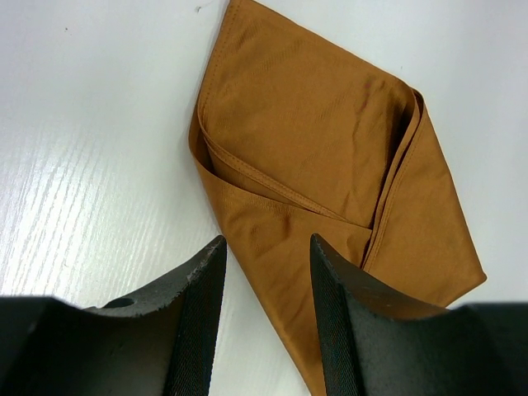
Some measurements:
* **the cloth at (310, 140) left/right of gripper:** Right
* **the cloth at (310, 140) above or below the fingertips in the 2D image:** Above
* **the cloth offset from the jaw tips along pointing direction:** 5 inches
